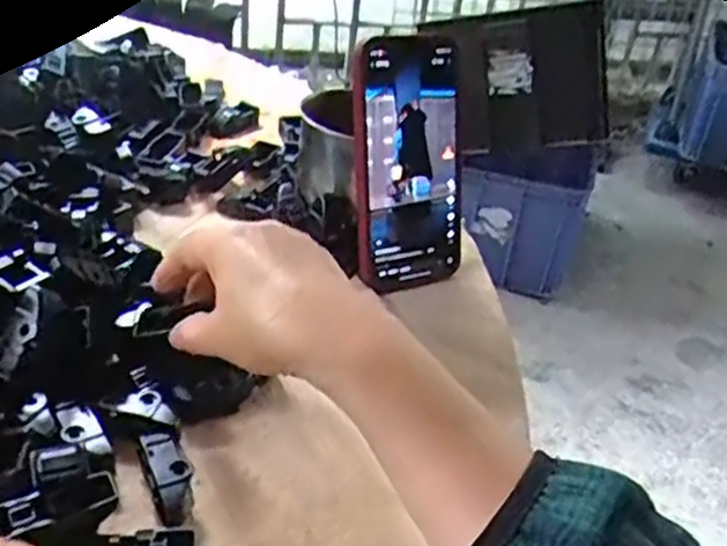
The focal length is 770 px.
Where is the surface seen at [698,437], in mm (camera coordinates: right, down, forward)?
(722, 355, 1660)

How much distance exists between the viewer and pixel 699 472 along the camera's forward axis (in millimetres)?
1548

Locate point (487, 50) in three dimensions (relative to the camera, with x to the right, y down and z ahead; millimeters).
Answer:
(299, -537, 1861)

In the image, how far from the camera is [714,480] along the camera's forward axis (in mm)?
1541

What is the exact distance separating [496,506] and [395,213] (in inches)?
9.53

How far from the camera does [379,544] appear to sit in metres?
0.342

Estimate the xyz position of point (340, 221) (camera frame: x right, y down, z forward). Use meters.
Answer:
(-0.016, -0.035, 0.532)

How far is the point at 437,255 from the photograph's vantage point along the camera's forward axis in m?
0.532

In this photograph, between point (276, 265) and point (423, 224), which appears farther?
point (423, 224)

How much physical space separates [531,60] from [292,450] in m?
1.593

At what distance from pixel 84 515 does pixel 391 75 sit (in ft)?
1.024

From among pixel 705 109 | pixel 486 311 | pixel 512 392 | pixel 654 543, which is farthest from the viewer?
pixel 705 109

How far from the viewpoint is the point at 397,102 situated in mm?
489

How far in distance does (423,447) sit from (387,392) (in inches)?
1.03

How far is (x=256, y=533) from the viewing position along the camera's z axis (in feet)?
1.133

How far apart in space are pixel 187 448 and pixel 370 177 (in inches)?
8.10

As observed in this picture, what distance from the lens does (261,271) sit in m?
0.342

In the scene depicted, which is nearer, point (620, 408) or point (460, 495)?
point (460, 495)

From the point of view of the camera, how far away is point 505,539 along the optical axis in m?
0.295

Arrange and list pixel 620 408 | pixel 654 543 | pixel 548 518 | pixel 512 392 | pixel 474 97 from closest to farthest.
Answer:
pixel 548 518
pixel 654 543
pixel 512 392
pixel 620 408
pixel 474 97

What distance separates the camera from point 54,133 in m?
0.568

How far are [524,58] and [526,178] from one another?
0.319m

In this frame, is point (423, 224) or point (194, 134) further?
point (194, 134)
